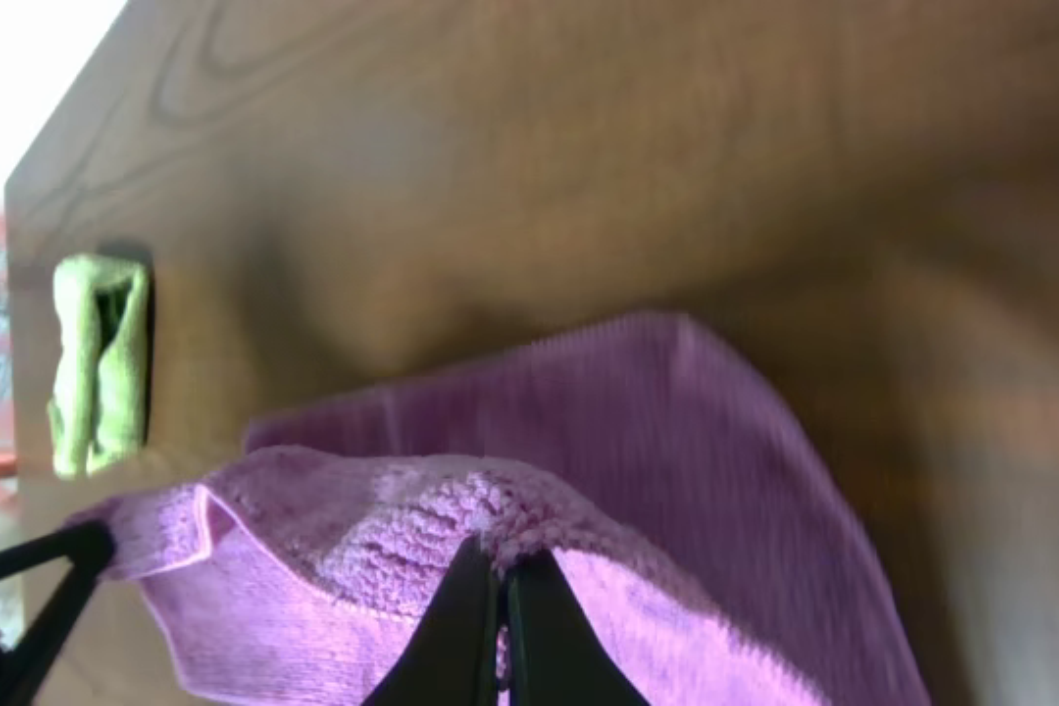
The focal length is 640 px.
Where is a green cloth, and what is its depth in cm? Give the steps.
Pixel: (100, 285)
Endpoints: (93, 470), (102, 257)
Apparent span = √((102 - 93)² + (470 - 257)²) = 213 px
Physical span ≈ 15.6 cm
Distance from the camera = focal length · physical span / apparent span = 640 · 15.6 / 213 = 46.9 cm
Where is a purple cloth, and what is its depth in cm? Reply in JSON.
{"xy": [628, 404], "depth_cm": 18.2}
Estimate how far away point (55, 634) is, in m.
0.241
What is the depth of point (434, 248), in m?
0.240
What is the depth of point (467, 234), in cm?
22.8
